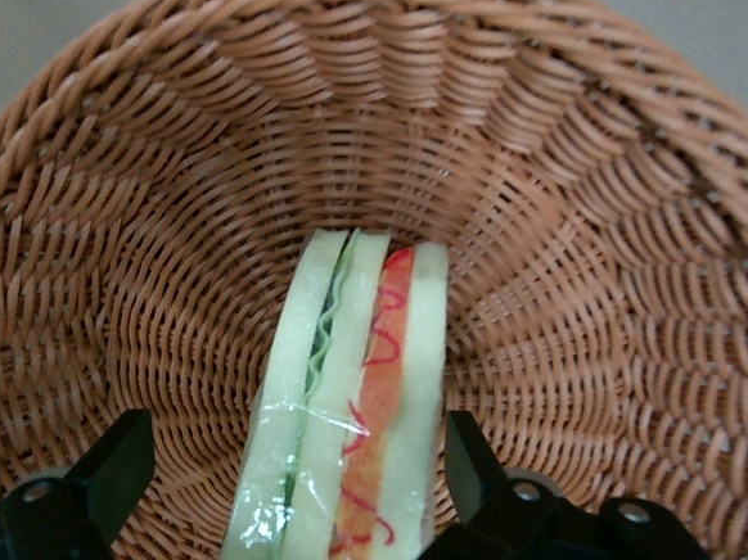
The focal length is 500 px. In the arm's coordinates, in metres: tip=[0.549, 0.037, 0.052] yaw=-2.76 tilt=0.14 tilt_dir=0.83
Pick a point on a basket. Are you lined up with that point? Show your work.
Basket: pixel (120, 226)
Spot straight below the gripper: (303, 417)
Offset right in the image ≈ -0.080 m
Offset up in the image ≈ 0.057 m
Image right, in the arm's axes = (cos(yaw), sin(yaw)) = (cos(-2.76), sin(-2.76)) = (-0.928, -0.372)
Image up, in the arm's axes = (-sin(yaw), cos(yaw)) = (0.372, -0.928)
Move = offset right × image right + offset up × image up = -0.080 × (-0.928, -0.372) + 0.057 × (0.372, -0.928) = (0.095, -0.023) m
New position = tip + move = (0.549, 0.037) + (0.095, -0.023) = (0.644, 0.014) m
Distance to move = √(0.095² + (-0.023)²) = 0.098 m
Lined up (within 0.02 m)? 0.098 ≥ 0.02, so no
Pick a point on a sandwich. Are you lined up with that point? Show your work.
Sandwich: pixel (342, 393)
Spot straight below the gripper: (303, 417)
Offset right in the image ≈ 0.015 m
Offset up in the image ≈ 0.019 m
Image right, in the arm's axes = (cos(yaw), sin(yaw)) = (cos(-2.76), sin(-2.76)) = (-0.928, -0.372)
Image up, in the arm's axes = (-sin(yaw), cos(yaw)) = (0.372, -0.928)
Move = offset right × image right + offset up × image up = 0.015 × (-0.928, -0.372) + 0.019 × (0.372, -0.928) = (-0.007, -0.023) m
New position = tip + move = (0.549, 0.037) + (-0.007, -0.023) = (0.542, 0.014) m
Distance to move = √((-0.007)² + (-0.023)²) = 0.024 m
Lined up (within 0.02 m)? 0.024 ≥ 0.02, so no
